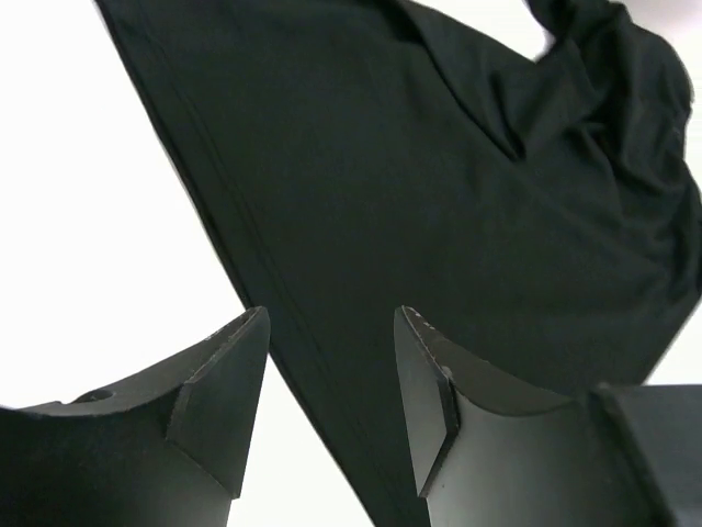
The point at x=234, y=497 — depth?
Measured from the camera, the point at x=234, y=497 is 4.3 inches away.
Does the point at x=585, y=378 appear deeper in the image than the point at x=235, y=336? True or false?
true
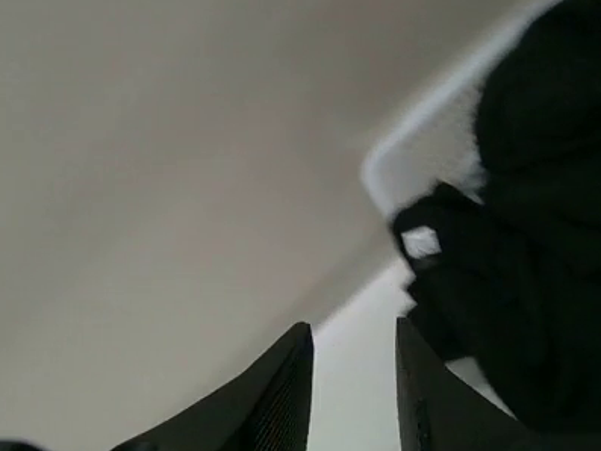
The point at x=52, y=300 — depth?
Measured from the camera, the point at x=52, y=300 is 22.6 inches away.
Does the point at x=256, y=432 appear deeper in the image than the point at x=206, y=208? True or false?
false
